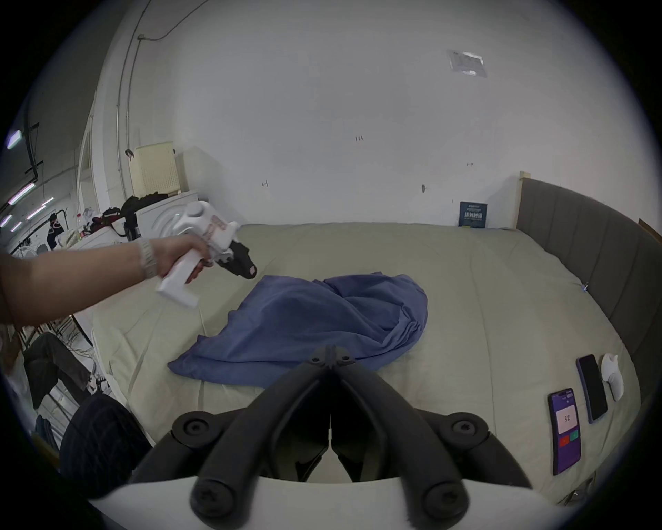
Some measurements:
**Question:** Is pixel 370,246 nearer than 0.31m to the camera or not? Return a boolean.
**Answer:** false

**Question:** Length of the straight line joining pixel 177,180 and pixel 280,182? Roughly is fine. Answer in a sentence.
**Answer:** A straight line from pixel 177,180 to pixel 280,182 would be 1.00m long.

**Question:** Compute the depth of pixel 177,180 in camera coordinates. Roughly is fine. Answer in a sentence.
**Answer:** The distance between the lens and pixel 177,180 is 1.22m.

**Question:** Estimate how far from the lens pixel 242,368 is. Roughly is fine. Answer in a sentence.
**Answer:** The image puts pixel 242,368 at a depth of 0.29m.

